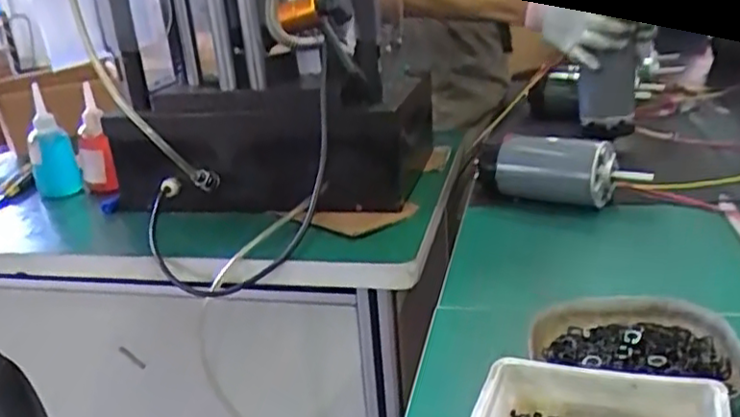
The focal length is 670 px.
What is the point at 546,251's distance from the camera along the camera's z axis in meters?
0.815

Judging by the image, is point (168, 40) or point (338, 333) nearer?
point (338, 333)

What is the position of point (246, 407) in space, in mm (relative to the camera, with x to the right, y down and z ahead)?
(-155, 251, 840)

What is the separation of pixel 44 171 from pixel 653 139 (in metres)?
0.883

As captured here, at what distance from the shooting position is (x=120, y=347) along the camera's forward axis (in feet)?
2.820

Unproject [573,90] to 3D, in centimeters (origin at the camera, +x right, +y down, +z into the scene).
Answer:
(33.2, -19.2, 108.9)

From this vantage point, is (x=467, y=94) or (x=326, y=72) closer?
(x=326, y=72)

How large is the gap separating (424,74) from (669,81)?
1.284 feet

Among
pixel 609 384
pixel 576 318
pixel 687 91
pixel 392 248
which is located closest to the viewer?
pixel 609 384

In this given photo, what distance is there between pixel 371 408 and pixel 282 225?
25.4cm

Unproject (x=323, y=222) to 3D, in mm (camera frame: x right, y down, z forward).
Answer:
(-56, 17, 803)

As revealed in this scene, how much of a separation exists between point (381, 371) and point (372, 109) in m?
0.318

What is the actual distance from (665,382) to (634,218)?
1.399 feet

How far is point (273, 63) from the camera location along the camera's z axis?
0.823m

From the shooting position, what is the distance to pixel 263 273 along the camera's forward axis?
75.0 cm

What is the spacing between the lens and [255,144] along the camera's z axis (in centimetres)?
82.5

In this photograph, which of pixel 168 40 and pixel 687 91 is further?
pixel 687 91

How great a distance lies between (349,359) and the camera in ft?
2.660

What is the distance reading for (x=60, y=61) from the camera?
781mm

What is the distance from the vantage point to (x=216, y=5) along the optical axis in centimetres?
83.5

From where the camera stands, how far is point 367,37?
85.9cm

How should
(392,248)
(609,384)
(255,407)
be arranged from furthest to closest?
(255,407) > (392,248) > (609,384)

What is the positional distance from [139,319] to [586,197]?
0.571 m
